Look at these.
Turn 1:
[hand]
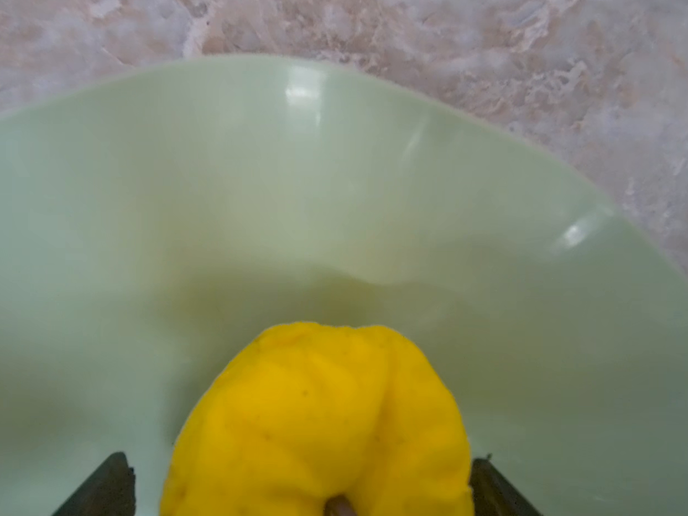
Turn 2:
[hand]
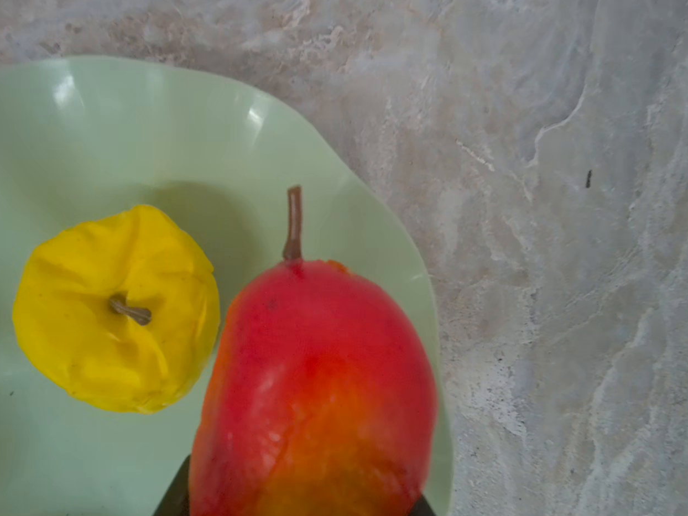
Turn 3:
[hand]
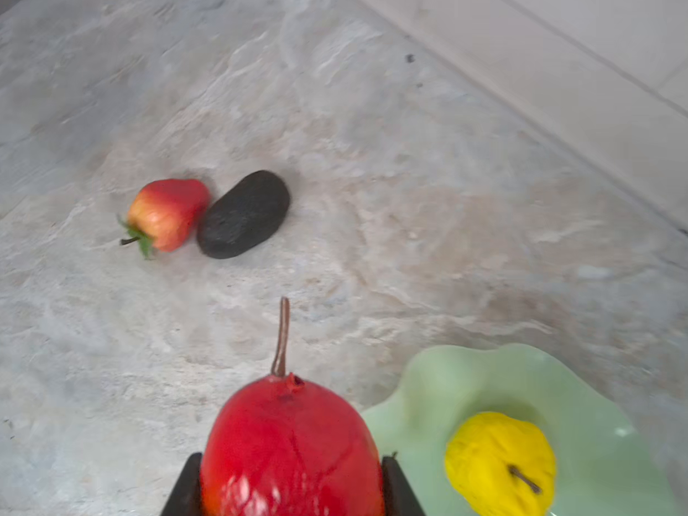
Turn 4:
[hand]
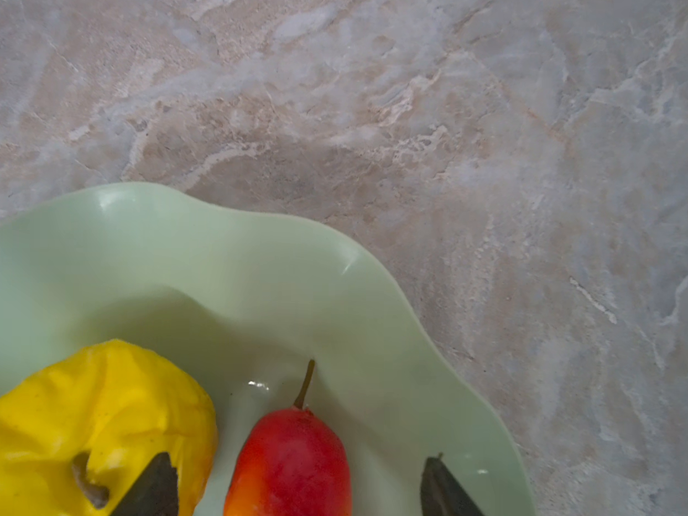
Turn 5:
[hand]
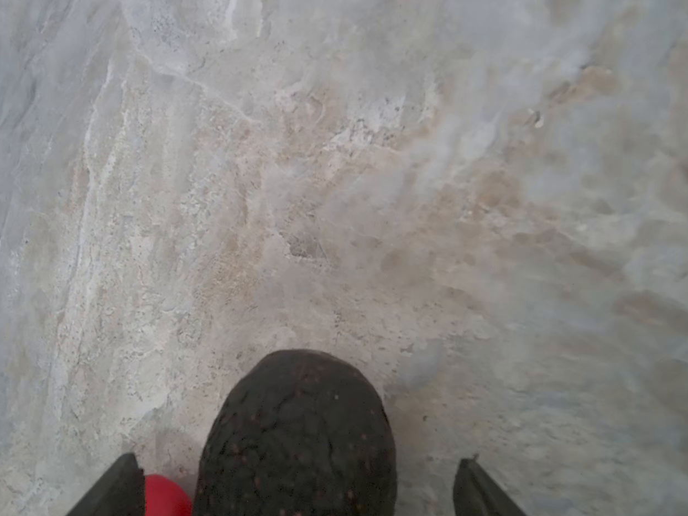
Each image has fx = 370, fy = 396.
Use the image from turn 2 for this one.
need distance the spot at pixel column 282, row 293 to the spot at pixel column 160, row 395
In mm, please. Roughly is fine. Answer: 81 mm
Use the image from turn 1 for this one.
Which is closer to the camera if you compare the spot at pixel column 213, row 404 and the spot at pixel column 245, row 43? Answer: the spot at pixel column 213, row 404
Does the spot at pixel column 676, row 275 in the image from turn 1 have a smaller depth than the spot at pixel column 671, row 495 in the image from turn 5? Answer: no
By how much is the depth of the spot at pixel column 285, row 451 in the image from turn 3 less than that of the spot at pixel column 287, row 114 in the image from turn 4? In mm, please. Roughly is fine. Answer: 116 mm
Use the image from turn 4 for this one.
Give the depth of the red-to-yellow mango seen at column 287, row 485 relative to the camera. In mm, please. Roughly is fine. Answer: 115 mm
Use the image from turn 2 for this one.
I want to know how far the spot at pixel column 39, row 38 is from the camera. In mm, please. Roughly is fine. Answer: 181 mm
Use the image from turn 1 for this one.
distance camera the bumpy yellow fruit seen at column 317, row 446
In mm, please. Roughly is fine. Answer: 73 mm
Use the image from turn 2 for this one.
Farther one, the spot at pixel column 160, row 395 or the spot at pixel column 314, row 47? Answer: the spot at pixel column 314, row 47
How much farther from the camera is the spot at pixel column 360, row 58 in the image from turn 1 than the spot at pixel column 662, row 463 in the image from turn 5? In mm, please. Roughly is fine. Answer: 44 mm
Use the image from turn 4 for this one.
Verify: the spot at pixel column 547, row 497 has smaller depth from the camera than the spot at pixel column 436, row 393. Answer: no
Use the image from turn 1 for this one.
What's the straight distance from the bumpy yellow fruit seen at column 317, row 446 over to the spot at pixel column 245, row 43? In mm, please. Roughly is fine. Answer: 125 mm
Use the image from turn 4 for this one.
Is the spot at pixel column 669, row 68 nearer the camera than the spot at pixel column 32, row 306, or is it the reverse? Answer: the spot at pixel column 32, row 306
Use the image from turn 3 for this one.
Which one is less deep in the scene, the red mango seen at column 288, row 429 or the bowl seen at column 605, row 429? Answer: the red mango
